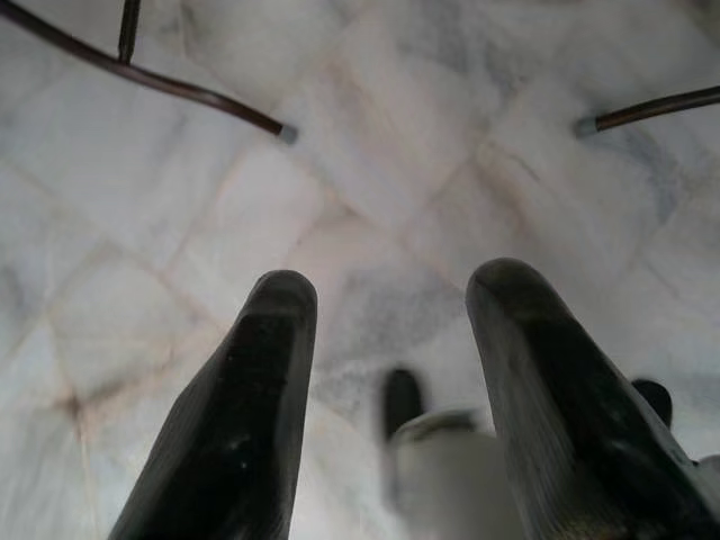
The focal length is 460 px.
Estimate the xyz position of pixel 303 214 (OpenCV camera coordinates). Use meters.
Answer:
(-0.086, -0.080, 0.662)

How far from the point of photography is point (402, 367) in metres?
0.64

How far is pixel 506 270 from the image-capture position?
9.5 cm

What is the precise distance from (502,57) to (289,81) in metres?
0.32

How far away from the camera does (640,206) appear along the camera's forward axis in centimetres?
65.4

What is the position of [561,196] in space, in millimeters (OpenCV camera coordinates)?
(286, -105, 657)

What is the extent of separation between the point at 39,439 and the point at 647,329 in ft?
2.85

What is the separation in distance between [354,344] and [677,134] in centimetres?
56.3

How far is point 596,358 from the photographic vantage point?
0.221ft

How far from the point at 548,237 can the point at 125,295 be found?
2.010 ft

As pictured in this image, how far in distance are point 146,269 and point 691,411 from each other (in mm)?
788

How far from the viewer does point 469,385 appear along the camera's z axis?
630mm

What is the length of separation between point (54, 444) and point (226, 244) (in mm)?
370

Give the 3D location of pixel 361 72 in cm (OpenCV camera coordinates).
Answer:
(-0.2, -29.4, 68.2)

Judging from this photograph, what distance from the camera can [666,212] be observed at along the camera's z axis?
2.142 feet

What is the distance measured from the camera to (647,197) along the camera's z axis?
0.66 metres

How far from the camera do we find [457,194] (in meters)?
0.66

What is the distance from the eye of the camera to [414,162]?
66.6 cm
